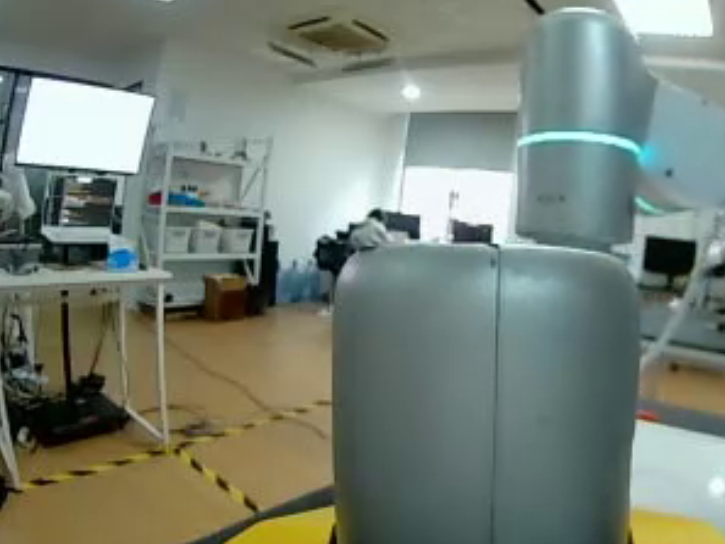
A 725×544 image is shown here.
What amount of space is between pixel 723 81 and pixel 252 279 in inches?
182.41

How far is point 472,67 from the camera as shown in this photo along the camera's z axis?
426.3cm

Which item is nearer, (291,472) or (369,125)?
(291,472)

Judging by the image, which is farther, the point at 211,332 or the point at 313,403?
the point at 211,332

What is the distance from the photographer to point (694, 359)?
131.4 centimetres

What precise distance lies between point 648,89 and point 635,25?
334.3 cm

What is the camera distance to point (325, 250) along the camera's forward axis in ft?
17.79

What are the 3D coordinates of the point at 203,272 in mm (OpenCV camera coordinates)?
(-1549, -9, 4860)

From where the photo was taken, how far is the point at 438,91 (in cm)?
507.3

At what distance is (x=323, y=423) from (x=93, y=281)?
135.9 cm

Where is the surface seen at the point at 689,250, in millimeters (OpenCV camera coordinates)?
(2692, -207, 3680)

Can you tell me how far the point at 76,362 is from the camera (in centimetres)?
296.4

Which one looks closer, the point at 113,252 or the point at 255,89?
the point at 113,252

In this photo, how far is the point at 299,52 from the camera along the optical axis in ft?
15.35

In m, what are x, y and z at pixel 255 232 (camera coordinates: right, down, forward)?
(-1.091, -0.389, 5.136)

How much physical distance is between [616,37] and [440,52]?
442.9 cm

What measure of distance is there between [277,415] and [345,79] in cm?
371.9

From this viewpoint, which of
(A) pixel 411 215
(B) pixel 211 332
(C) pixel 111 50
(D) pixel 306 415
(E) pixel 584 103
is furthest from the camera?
(A) pixel 411 215

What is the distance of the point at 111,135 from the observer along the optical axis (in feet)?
6.58

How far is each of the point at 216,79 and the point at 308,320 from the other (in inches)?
100.54

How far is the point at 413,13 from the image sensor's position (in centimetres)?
352.6

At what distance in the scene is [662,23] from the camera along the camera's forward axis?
2711 millimetres

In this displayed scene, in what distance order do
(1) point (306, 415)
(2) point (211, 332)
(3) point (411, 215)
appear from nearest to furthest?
(1) point (306, 415) < (2) point (211, 332) < (3) point (411, 215)
